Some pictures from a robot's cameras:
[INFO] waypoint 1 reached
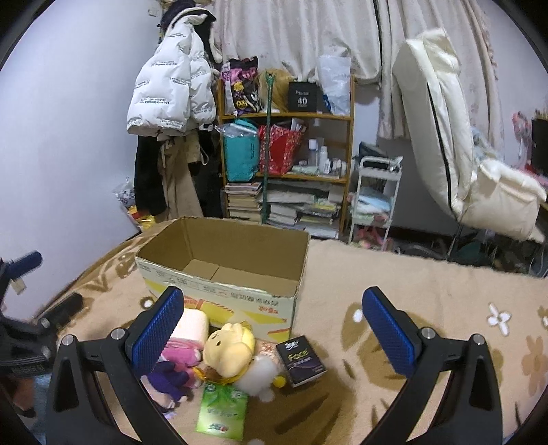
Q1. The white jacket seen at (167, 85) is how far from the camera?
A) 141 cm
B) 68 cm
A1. B) 68 cm

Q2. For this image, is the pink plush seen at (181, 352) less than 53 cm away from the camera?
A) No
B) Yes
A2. B) Yes

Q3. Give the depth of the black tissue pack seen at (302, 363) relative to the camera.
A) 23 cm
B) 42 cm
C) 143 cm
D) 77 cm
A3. A) 23 cm

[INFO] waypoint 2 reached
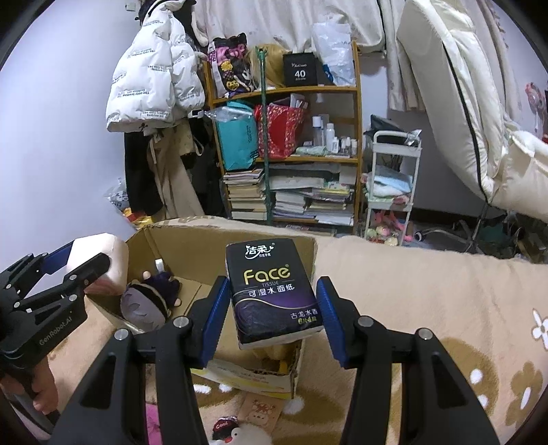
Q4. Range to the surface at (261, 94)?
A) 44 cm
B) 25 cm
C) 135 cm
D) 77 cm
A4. D) 77 cm

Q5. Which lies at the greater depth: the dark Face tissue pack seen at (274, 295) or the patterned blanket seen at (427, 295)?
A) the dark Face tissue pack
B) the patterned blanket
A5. B) the patterned blanket

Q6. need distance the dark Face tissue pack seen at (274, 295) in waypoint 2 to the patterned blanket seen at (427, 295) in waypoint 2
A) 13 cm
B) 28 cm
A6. B) 28 cm

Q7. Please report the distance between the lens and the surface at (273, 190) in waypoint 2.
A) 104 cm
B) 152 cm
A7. A) 104 cm

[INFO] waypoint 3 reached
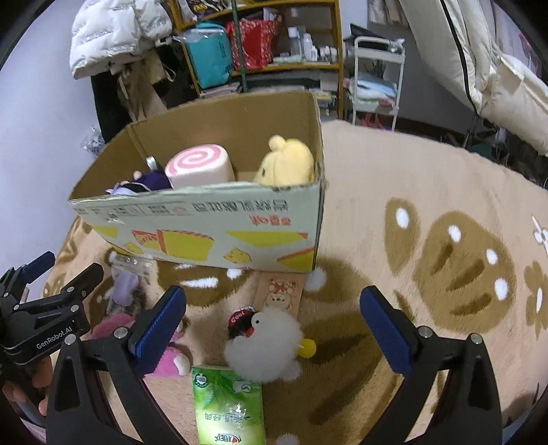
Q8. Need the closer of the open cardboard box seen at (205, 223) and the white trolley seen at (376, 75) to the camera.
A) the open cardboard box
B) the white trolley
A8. A) the open cardboard box

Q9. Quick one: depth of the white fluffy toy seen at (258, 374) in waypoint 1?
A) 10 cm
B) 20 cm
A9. B) 20 cm

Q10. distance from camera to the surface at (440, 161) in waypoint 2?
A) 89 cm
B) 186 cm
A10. A) 89 cm

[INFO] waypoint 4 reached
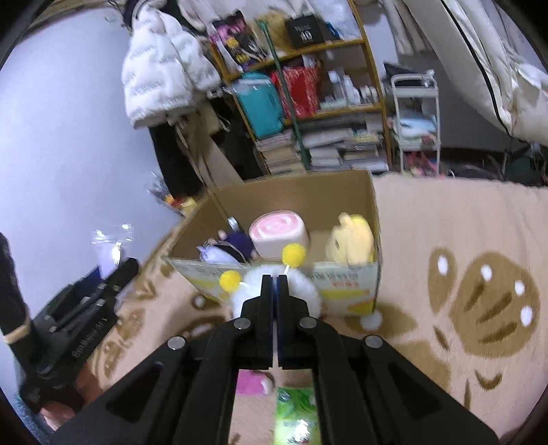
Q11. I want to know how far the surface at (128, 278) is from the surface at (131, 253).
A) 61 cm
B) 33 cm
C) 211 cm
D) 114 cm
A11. D) 114 cm

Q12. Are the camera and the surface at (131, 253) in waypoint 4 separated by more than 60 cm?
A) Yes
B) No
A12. A) Yes

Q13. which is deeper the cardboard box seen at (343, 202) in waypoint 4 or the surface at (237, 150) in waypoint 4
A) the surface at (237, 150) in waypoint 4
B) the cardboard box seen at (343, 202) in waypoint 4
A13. A) the surface at (237, 150) in waypoint 4

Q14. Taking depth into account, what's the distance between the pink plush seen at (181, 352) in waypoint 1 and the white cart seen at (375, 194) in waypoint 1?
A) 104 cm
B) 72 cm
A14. A) 104 cm

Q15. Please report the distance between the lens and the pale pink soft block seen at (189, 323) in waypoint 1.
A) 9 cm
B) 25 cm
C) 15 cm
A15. B) 25 cm

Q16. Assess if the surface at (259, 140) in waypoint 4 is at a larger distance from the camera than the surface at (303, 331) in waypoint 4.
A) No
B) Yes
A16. B) Yes

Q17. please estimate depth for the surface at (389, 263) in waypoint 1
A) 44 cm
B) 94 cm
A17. A) 44 cm

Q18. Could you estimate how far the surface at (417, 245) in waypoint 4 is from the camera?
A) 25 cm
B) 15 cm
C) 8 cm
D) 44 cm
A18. A) 25 cm

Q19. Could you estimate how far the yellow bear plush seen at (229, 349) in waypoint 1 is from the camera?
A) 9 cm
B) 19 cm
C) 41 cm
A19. B) 19 cm

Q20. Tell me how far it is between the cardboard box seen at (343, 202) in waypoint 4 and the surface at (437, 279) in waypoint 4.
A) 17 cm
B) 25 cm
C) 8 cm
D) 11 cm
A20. A) 17 cm

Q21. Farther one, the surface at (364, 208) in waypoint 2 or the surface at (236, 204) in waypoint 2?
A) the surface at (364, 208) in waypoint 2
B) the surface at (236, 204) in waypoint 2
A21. B) the surface at (236, 204) in waypoint 2

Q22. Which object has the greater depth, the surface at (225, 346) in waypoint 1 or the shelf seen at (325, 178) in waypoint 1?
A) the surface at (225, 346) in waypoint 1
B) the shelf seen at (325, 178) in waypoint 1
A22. B) the shelf seen at (325, 178) in waypoint 1

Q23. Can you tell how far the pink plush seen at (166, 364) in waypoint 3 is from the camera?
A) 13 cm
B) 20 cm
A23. A) 13 cm

